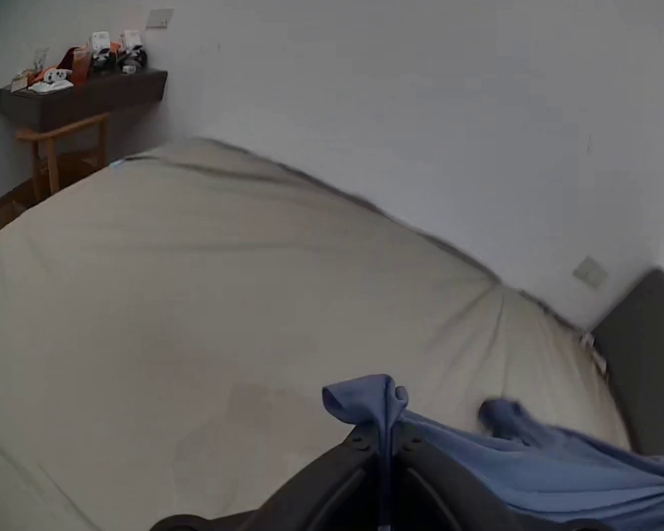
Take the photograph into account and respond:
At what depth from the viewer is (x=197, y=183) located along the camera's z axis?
77.9 centimetres

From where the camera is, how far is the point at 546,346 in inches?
29.73

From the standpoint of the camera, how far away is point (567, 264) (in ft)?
2.90

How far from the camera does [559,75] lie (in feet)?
1.95

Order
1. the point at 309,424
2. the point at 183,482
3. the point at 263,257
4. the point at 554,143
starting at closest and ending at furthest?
the point at 183,482 < the point at 309,424 < the point at 263,257 < the point at 554,143

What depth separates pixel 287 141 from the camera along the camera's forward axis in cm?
101.8

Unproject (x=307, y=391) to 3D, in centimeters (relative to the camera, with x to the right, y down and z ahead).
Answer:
(-4.3, 19.1, 41.3)

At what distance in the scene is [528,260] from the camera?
3.094 feet

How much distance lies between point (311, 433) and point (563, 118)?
1.11m

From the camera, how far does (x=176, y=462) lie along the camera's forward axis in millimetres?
271

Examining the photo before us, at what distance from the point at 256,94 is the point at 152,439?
1083 mm

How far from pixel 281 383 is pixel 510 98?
100.1 cm

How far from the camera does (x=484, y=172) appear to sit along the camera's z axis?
0.85 m

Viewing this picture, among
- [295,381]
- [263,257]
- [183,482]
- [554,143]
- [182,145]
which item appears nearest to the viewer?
[183,482]

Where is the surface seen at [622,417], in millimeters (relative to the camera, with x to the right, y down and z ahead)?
(1048, 538, 563)

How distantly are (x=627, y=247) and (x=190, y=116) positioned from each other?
6.258 feet

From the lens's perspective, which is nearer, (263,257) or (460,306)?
(263,257)

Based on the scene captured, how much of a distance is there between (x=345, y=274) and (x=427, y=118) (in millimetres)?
592

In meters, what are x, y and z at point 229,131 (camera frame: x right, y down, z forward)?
(-0.427, -0.540, 1.061)

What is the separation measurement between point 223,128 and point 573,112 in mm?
1277

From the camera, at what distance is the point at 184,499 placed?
0.24m

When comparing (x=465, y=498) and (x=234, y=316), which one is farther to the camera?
(x=234, y=316)

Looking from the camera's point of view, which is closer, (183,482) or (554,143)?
(183,482)
